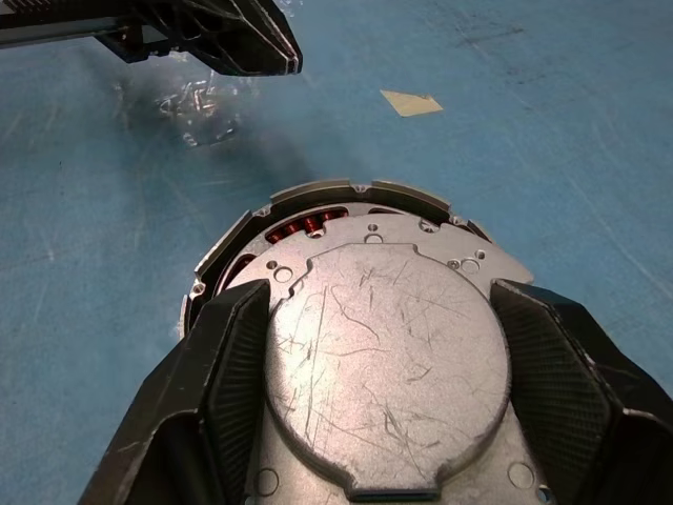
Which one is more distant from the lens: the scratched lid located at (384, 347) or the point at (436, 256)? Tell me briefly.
The point at (436, 256), by depth.
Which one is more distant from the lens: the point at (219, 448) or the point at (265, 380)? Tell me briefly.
The point at (265, 380), by depth.
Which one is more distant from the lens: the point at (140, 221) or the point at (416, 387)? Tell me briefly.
The point at (140, 221), by depth.
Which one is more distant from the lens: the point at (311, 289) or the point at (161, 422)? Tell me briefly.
The point at (311, 289), by depth.
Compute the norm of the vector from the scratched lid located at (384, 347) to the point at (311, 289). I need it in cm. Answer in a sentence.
My estimate is 2.2 cm.
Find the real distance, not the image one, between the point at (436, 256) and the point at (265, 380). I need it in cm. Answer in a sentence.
The distance is about 5.3 cm.
